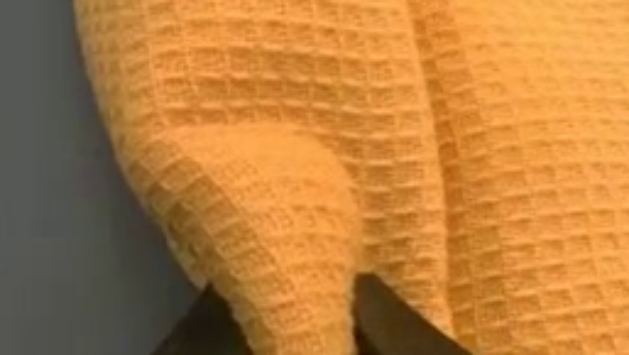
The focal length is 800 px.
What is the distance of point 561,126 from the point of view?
120 mm

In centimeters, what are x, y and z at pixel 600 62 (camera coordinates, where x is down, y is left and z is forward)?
(-1.8, -4.4, 12.7)

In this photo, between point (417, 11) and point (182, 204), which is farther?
point (417, 11)

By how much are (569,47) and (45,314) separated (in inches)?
3.43

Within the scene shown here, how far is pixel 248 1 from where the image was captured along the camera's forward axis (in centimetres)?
10.4

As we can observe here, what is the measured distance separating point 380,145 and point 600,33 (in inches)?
1.86

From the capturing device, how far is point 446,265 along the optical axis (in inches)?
4.45

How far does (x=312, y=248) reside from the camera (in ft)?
0.31

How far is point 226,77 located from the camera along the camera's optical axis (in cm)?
10.2

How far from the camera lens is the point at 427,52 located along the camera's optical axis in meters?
0.12

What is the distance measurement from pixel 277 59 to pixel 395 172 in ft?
0.07

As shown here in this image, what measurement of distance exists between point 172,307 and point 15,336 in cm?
2.0

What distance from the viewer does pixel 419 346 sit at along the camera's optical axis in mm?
85

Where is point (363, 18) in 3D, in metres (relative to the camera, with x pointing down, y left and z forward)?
(-0.022, -0.006, 0.109)

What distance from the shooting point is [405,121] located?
0.11m

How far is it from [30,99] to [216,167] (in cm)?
3.2

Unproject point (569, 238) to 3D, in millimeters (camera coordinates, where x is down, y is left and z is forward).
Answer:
(9, -35, 115)

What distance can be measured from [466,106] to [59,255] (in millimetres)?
62

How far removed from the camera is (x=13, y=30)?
0.11 meters

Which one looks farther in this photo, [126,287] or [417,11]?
[417,11]
